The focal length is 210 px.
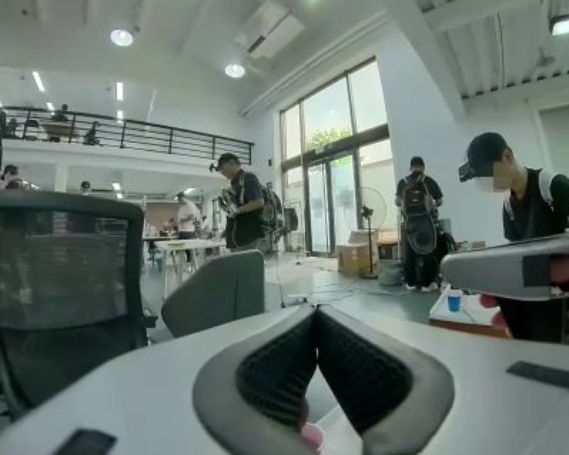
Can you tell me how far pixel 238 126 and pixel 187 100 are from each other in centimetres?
158.2

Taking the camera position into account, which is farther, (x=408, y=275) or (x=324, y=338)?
(x=408, y=275)

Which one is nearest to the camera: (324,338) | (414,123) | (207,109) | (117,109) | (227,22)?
(324,338)

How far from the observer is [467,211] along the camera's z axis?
8.168 ft

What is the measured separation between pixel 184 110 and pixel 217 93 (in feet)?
3.50

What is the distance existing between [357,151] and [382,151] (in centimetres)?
55.1

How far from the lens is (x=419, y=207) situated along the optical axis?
2.18 m

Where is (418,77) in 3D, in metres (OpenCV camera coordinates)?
(2.270, -2.561, 2.731)

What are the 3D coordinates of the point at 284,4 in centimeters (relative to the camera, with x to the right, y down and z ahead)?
(-13.5, -425.1, 289.7)

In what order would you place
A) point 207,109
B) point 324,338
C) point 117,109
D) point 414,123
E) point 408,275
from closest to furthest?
point 324,338
point 408,275
point 414,123
point 117,109
point 207,109

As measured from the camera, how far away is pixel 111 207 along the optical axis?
412 millimetres

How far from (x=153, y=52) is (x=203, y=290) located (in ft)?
19.26

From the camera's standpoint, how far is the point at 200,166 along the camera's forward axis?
515.4 centimetres

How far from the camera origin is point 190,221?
3971mm

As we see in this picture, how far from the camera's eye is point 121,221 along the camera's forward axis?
445 mm

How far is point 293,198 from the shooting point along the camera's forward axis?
5.46 meters

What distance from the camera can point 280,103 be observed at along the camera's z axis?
529.8 centimetres

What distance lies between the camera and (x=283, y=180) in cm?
564.5

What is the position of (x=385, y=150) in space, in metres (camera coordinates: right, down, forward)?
(1.942, -1.474, 3.682)

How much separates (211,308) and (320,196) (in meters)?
4.42

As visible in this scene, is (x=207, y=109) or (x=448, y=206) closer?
(x=448, y=206)

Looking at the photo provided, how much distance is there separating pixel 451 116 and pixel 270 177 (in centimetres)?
434.0
